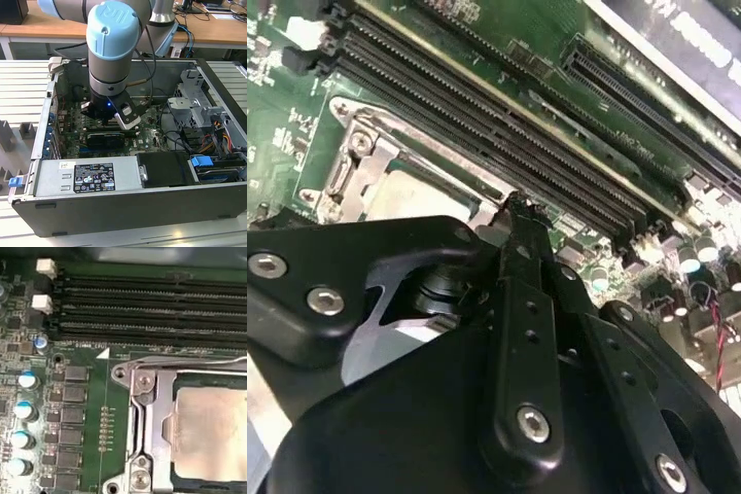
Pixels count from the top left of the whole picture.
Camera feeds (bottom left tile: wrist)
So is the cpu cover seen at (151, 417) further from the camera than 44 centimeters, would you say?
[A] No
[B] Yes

A

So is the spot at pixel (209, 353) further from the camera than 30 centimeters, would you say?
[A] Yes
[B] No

B

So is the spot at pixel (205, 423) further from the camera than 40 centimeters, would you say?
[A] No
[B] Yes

A

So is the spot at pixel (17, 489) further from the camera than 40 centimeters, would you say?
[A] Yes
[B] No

B

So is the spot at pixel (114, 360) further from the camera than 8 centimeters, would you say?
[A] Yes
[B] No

A

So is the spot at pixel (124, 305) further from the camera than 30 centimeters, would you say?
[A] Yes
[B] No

B

